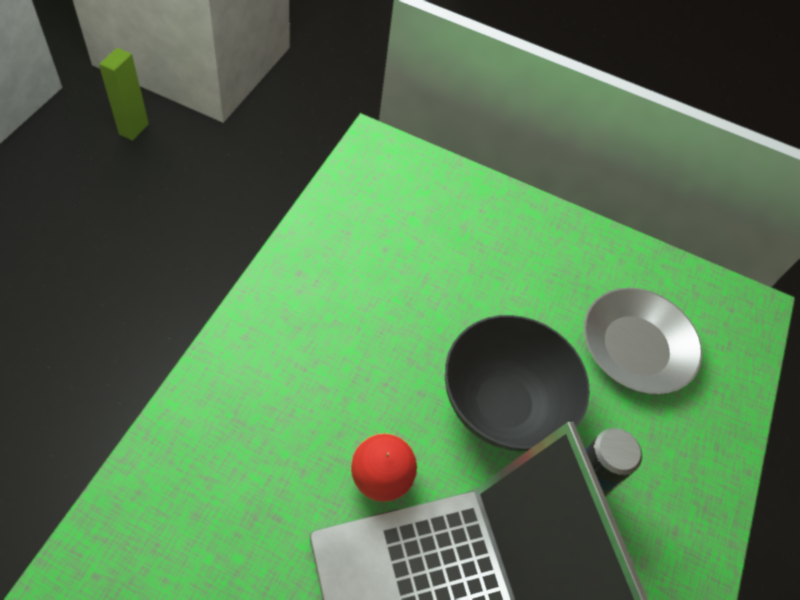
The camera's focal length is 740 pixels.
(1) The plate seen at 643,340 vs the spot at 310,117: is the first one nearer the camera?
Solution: yes
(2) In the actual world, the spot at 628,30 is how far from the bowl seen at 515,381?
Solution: approx. 235.7 centimetres
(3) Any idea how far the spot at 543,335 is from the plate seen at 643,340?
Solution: approx. 17.3 centimetres
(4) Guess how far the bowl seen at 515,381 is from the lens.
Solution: approx. 98.0 centimetres
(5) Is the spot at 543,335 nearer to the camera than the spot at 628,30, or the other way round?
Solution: the spot at 543,335
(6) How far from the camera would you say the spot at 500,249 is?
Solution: approx. 109.8 centimetres
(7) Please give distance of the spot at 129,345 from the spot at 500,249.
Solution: approx. 121.7 centimetres
